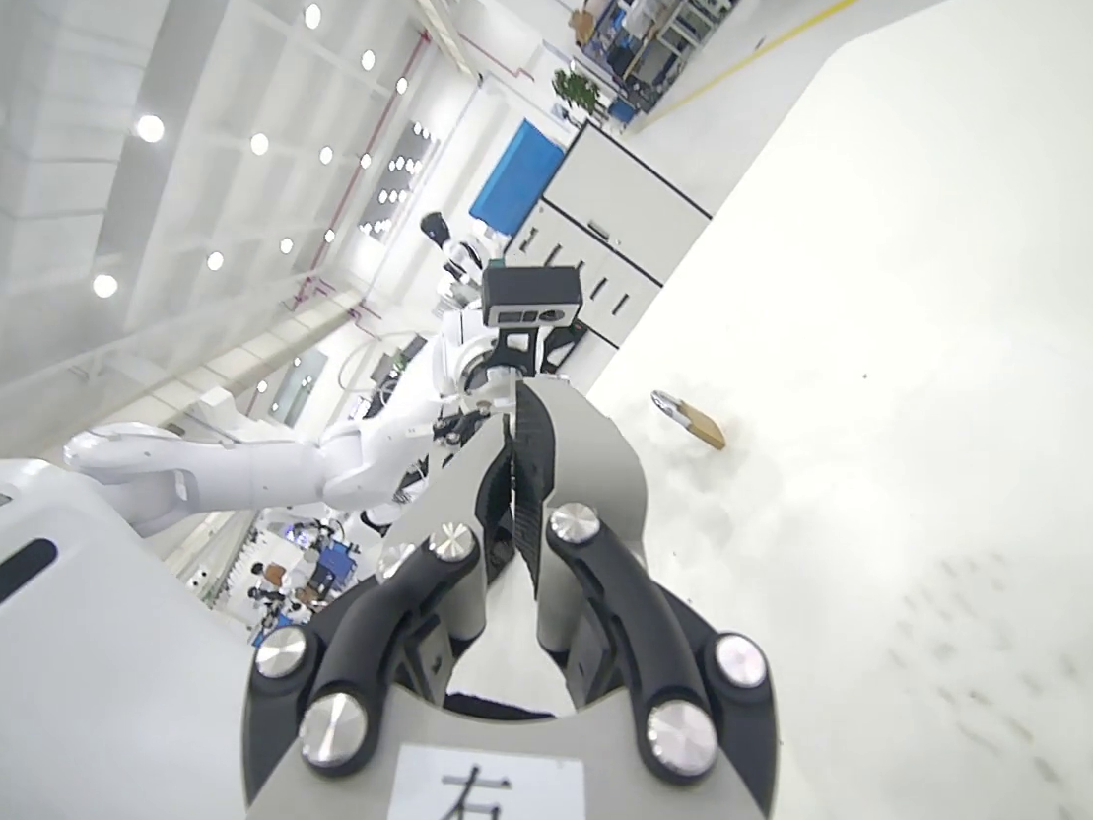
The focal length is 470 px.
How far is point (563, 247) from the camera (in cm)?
238.2
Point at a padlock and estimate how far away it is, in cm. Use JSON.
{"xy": [691, 422], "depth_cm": 36.6}
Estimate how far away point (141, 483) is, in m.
0.54
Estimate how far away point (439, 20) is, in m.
5.39
